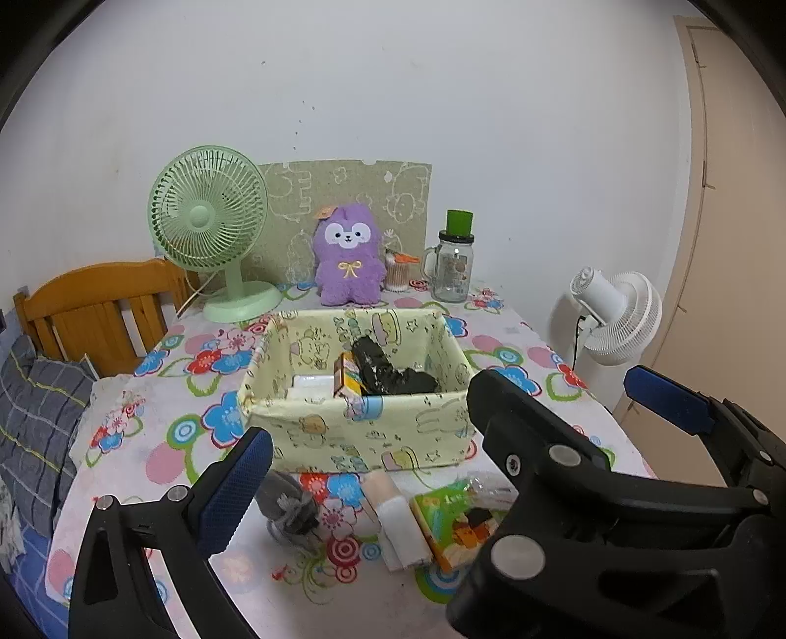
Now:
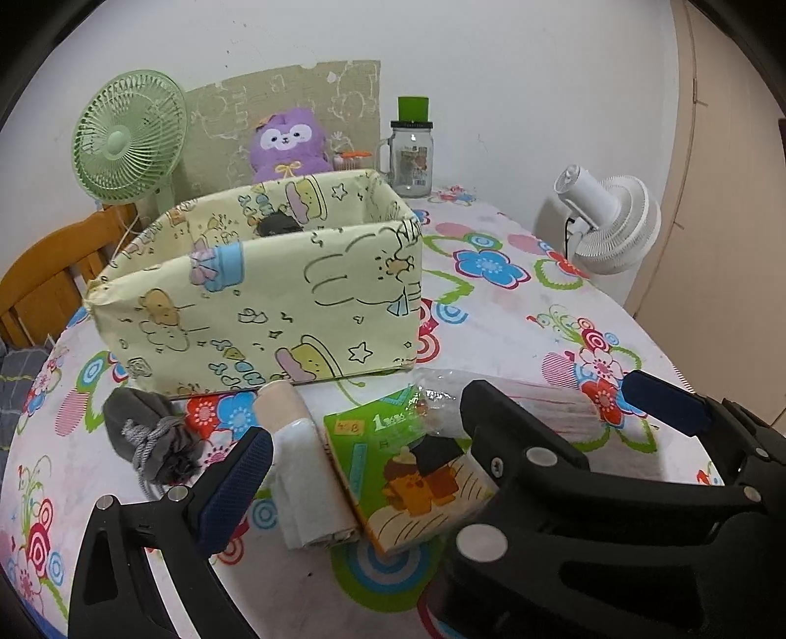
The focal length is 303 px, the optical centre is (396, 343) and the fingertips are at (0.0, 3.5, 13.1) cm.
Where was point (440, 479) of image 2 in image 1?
[480, 530]
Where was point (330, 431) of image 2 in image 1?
[419, 504]
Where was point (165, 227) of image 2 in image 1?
[273, 334]
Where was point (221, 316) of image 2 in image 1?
[354, 433]
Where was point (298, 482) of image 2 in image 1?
[398, 533]
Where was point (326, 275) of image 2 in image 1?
[428, 419]
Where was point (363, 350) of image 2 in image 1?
[435, 455]
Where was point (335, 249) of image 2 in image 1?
[436, 406]
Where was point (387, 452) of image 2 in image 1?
[453, 516]
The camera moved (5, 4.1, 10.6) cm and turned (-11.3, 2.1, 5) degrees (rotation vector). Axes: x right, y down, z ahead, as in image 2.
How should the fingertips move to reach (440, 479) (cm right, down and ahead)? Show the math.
In image 1: (480, 530)
Lens distortion: too large to triangulate
Depth by eye: about 11.8 cm
Right of the camera: about 1.9 cm
Down from the camera: about 5.7 cm
From the fingertips = (right, down, depth) - fingertips = (1.9, 5.7, 11.8) - (0.0, 3.5, 13.1) = (1.9, 2.2, -1.3) cm
If I closed now, would that point be between the fingertips? no
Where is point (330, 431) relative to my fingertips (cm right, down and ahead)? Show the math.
In image 1: (419, 504)
Lens distortion: too large to triangulate
Depth by eye: about 13.4 cm
Right of the camera: about -3.0 cm
Down from the camera: about 4.1 cm
From the fingertips = (right, down, depth) - fingertips = (-3.0, 4.1, 13.4) - (0.0, 3.5, 13.1) = (-3.0, 0.6, 0.3) cm
If I closed now, would that point be between the fingertips? maybe
